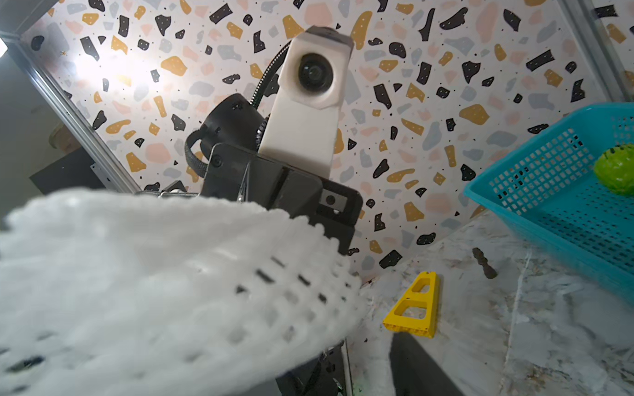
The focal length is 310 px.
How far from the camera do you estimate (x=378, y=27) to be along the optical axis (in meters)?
0.673

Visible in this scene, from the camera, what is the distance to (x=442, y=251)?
0.684m

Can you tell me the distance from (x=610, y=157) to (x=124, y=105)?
94.2 centimetres

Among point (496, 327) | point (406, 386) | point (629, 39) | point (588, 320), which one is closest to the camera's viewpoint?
point (406, 386)

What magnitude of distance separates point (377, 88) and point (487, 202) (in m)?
0.329

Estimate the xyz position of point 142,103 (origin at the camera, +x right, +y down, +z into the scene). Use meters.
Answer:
(-0.429, -0.217, 0.707)

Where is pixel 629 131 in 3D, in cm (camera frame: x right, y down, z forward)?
(48.8, -10.0, 52.8)

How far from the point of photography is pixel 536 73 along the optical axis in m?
0.695

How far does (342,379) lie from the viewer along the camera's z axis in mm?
569

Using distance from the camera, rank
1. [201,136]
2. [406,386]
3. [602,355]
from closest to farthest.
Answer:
[406,386] < [201,136] < [602,355]

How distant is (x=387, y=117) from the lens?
0.727 m

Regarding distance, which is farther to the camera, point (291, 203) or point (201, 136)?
point (201, 136)

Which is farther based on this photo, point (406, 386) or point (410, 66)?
point (410, 66)

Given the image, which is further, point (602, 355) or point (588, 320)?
point (588, 320)

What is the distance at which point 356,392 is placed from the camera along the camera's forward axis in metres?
0.542

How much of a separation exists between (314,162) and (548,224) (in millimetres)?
543

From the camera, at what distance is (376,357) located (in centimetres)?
56.9

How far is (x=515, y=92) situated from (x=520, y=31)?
0.118 metres

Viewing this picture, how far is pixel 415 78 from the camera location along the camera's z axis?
70.3 centimetres

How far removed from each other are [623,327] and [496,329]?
13.1cm

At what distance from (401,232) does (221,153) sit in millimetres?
674

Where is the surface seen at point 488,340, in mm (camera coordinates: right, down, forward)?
(239, 185, 477)

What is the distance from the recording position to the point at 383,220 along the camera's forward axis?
79.4 centimetres
